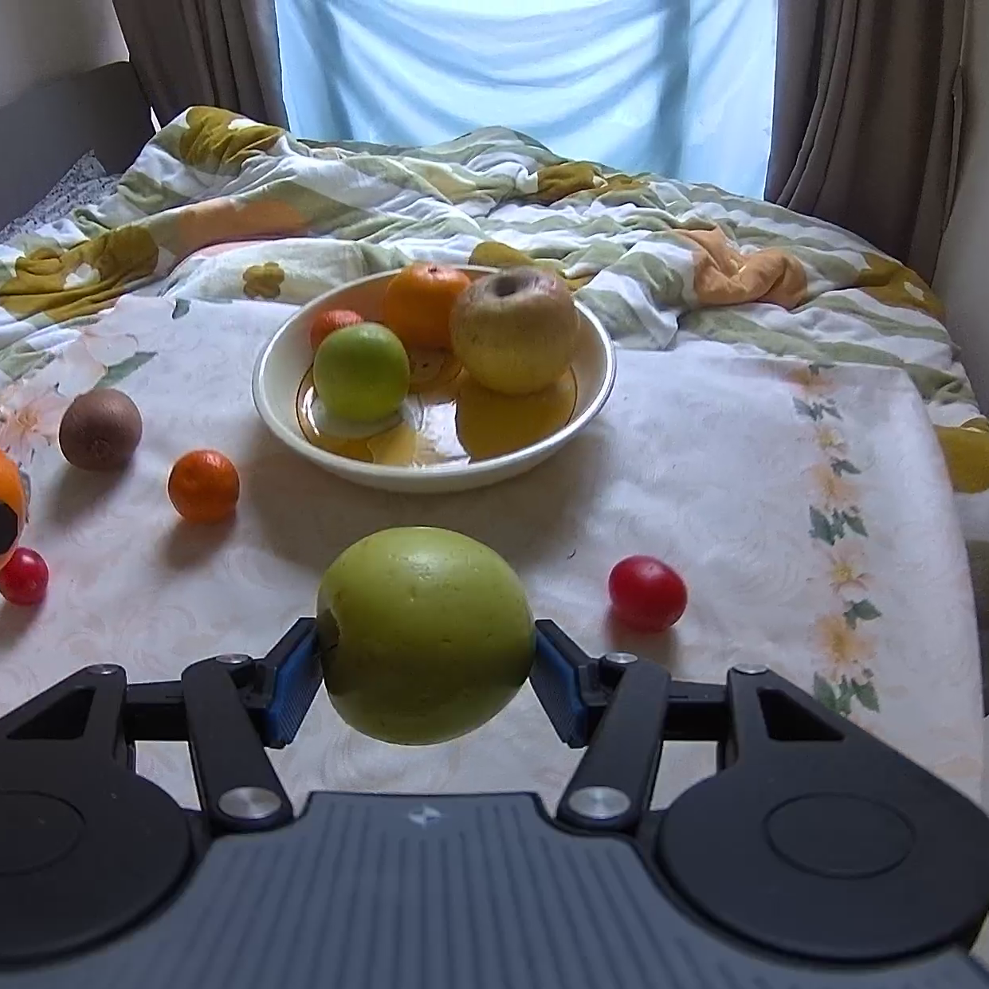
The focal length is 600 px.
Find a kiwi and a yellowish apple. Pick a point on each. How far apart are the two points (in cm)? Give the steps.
Kiwi: at (100, 428), depth: about 30.3 cm
Yellowish apple: at (512, 331), depth: about 28.5 cm
Difference in the image plane: about 23.2 cm
Depth difference = 30.3 - 28.5 = 1.8 cm
Straight-line distance = sqrt(difference in the image plane^2 + depth difference^2) = sqrt(23.2^2 + 1.8^2) = 23.3 cm
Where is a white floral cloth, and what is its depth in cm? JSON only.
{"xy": [732, 477], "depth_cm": 28.1}
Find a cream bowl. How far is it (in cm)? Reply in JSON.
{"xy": [286, 363], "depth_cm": 34.1}
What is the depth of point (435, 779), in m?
0.197
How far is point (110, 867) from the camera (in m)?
0.043
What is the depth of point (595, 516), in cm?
27.3
